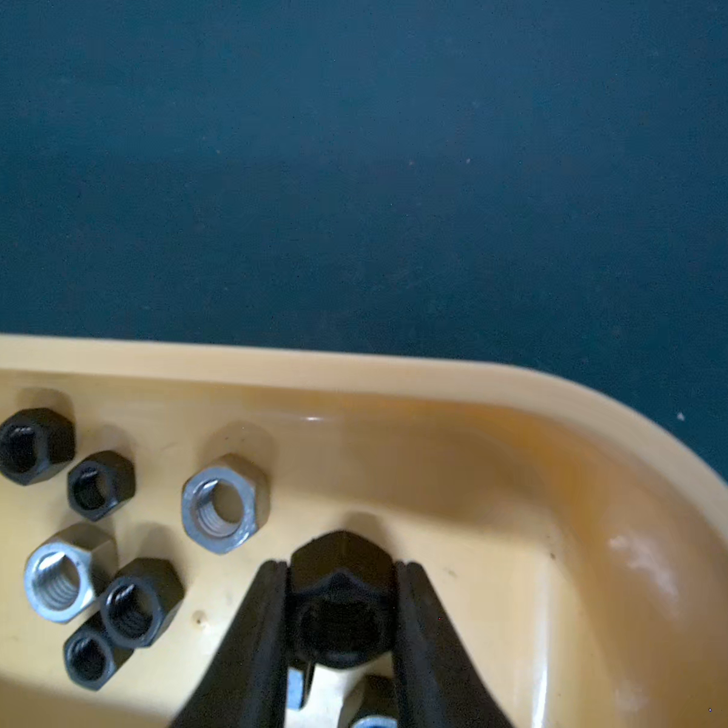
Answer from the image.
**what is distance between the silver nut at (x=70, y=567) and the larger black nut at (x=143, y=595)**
approximately 2.5 centimetres

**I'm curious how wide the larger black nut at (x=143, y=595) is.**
approximately 2.1 centimetres

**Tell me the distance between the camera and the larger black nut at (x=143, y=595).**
approximately 13.0 centimetres

